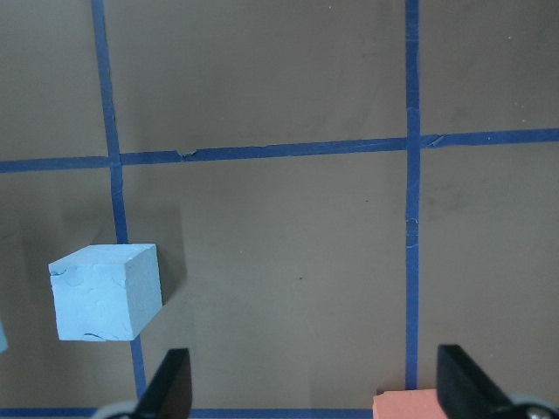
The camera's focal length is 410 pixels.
<question>How far into the scene is the resting block at [105, 292], counting from the camera? Tell me briefly.</question>
<answer>301 mm, roughly.</answer>
<question>In this image, which is closer: pixel [238, 343] or pixel [454, 92]? Answer in a sentence.</question>
<answer>Pixel [454, 92] is nearer the lens.</answer>
<question>How far is pixel [72, 312] from where the picture was taken? Tell me briefly.</question>
<answer>Depth: 306 mm.</answer>
<question>What distance separates pixel [80, 224] from the camera? Tell me briefly.</question>
<answer>356 mm or so.</answer>
<question>Is the separation between pixel [61, 288] and the camera under 700 mm? (Y/N)</question>
<answer>Y</answer>
